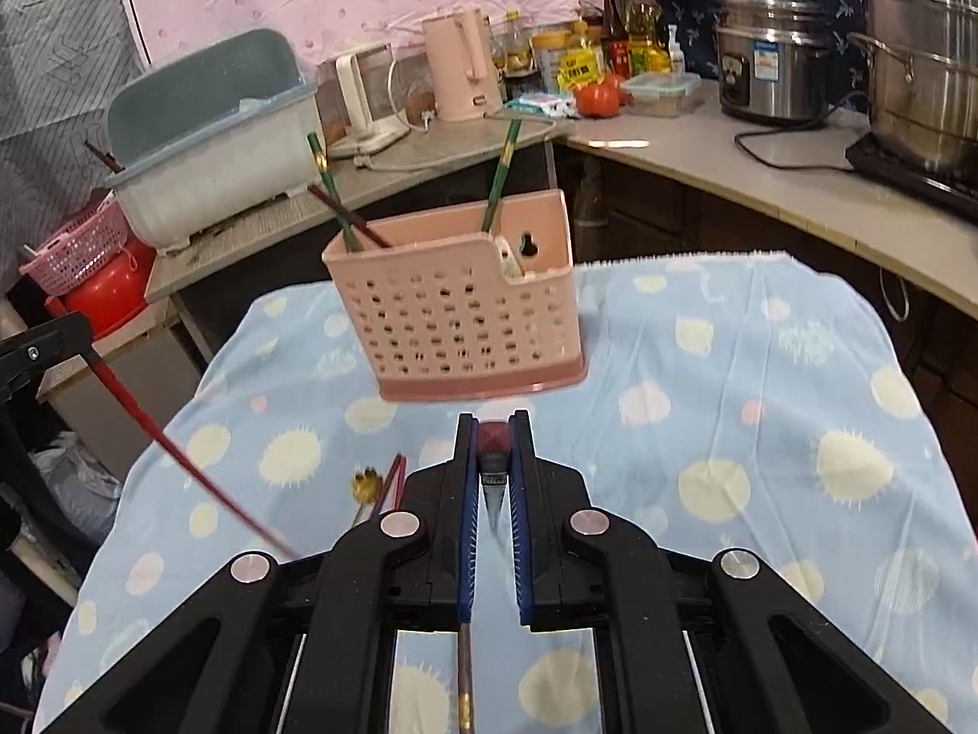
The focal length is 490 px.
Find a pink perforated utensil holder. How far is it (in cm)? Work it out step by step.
Position in the image: (461, 317)
Opposite edges: (352, 322), (574, 285)
Span in pixels = sqrt((574 - 352)**2 + (322 - 285)**2) = 225 px
Real span ~ 18.2 cm
Depth = focal length * real span / span in pixels = 490 * 18.2 / 225 = 39.6 cm
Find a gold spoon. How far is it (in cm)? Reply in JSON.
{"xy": [363, 485], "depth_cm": 34.5}
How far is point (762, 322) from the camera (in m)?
0.382
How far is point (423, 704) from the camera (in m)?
0.210
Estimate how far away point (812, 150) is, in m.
0.682
